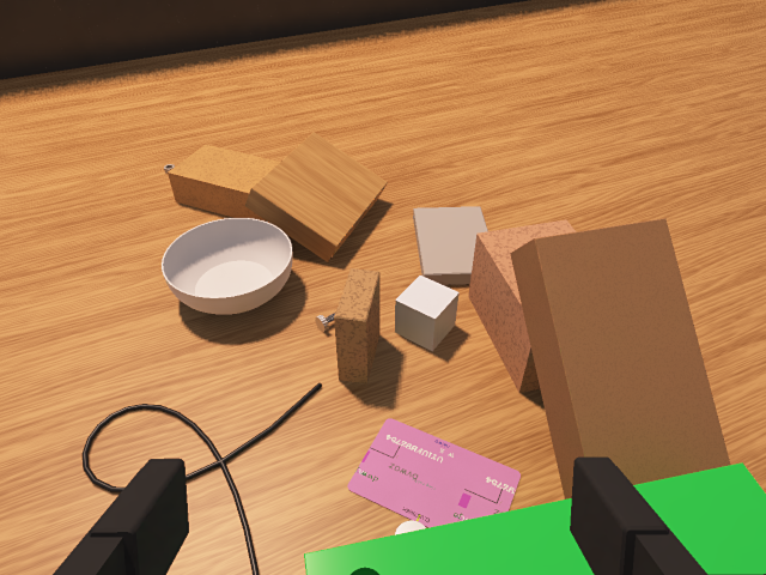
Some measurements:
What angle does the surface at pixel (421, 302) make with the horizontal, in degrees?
0 degrees.
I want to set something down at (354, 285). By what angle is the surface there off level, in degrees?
0 degrees.
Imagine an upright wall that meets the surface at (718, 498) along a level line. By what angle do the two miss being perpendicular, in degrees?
0 degrees.
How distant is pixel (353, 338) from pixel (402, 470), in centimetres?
8.2 cm.
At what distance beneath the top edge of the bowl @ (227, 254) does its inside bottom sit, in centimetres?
3.0 cm.
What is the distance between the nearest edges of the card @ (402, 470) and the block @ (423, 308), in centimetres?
6.4 cm.
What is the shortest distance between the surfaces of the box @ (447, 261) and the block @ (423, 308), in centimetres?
2.4 cm.
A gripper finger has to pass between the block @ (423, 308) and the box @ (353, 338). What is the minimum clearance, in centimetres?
1.1 cm.
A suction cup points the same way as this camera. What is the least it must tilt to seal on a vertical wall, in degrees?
42 degrees.
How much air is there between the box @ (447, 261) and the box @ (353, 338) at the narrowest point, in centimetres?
6.2 cm.
